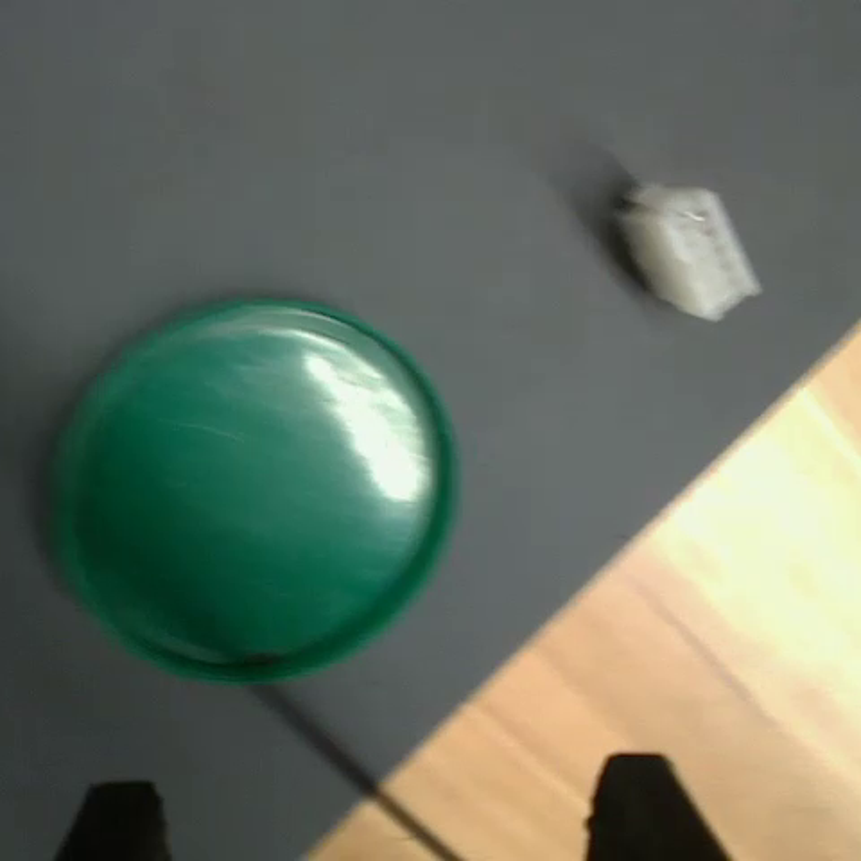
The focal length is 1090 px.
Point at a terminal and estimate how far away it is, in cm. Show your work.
Location: (687, 250)
Edge pixels: (637, 272), (732, 224)
Size in the image = √((732 - 637)² + (272 - 224)²) = 106 px
Actual size ≈ 2.3 cm
Depth = focal length × actual size / size in the image = 1090 × 2.3 / 106 = 23.7 cm
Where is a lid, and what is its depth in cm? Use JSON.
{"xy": [253, 485], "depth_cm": 23.9}
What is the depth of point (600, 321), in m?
0.250
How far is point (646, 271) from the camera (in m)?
0.241
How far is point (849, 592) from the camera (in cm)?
28.2
